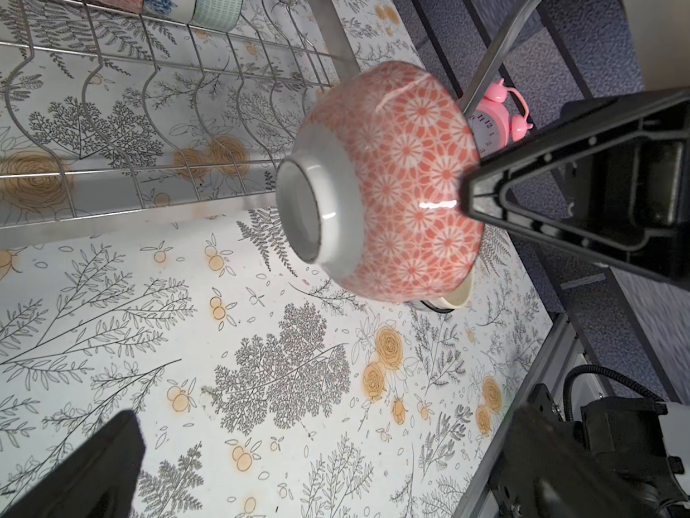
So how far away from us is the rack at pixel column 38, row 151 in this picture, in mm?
Roughly 250 mm.
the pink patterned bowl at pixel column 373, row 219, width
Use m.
It's about 0.084 m across.
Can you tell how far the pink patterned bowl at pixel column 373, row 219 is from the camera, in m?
0.147 m.
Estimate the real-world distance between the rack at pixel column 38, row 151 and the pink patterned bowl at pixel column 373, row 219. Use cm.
23.5 cm or so.
